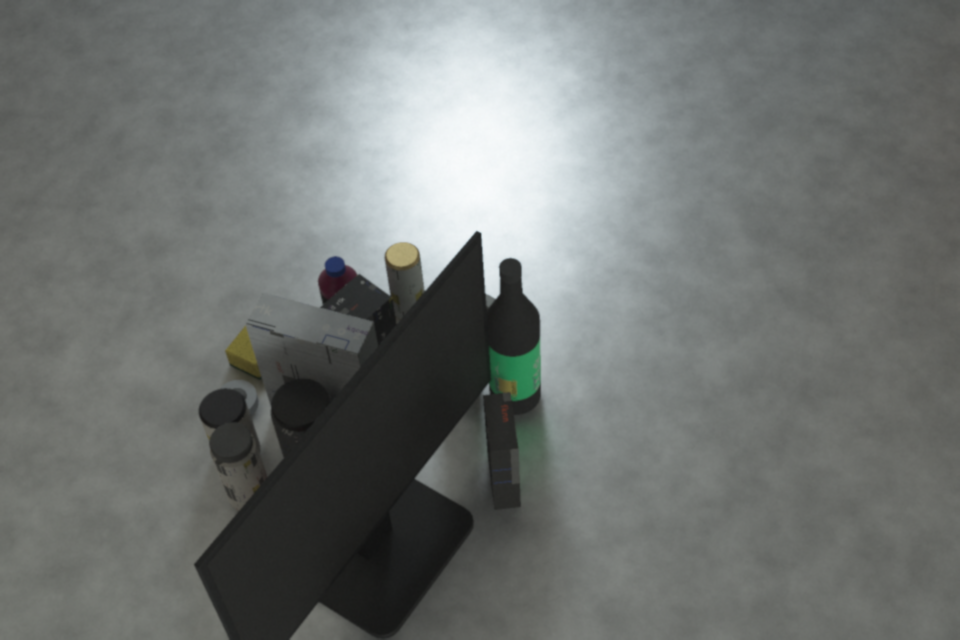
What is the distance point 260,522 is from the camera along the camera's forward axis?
150.1cm

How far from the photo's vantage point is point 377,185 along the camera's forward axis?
2.276 meters

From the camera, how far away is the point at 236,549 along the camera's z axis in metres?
1.480

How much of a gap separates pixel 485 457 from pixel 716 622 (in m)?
0.396

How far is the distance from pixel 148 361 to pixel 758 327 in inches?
36.32

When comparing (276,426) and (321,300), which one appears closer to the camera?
(276,426)

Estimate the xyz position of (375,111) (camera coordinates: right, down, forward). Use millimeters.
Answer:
(-180, -359, 2376)

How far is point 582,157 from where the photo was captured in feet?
7.522

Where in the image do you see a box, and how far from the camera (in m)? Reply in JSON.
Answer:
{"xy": [502, 450], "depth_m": 1.786}

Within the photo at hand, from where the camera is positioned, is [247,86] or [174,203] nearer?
[174,203]

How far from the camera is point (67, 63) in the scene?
2479 mm

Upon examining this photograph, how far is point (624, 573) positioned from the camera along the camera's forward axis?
72.83 inches

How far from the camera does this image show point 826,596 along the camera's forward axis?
181.8 cm

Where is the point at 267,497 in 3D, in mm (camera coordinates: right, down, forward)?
(-229, 192, 1489)

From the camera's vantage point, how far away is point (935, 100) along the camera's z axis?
7.661 ft

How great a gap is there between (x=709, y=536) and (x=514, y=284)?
1.449ft

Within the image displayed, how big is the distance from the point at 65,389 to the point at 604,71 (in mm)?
1054

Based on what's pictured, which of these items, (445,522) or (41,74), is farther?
(41,74)

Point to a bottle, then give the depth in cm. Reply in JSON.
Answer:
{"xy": [514, 341], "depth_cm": 185.3}
